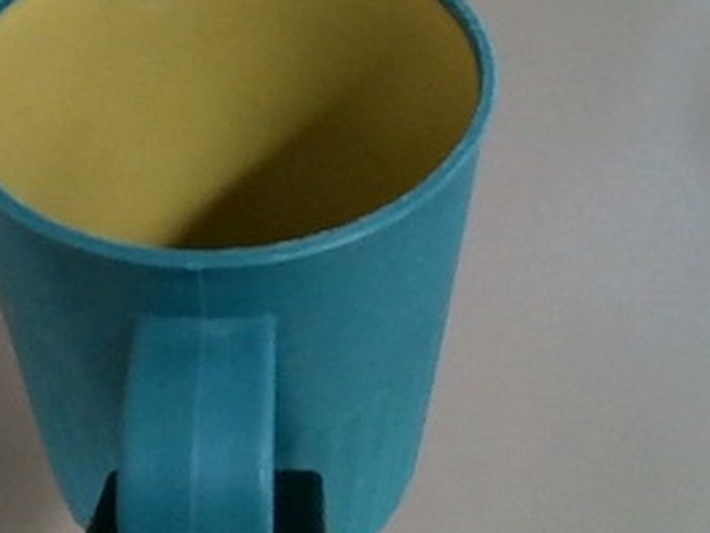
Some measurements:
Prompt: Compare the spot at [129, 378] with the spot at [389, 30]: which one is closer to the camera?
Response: The spot at [129, 378].

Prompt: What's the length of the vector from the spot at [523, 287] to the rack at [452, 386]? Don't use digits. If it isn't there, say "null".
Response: null

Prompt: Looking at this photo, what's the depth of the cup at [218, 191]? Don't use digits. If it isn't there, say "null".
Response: Twenty-one centimetres.

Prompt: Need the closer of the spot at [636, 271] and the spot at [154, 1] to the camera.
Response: The spot at [154, 1].

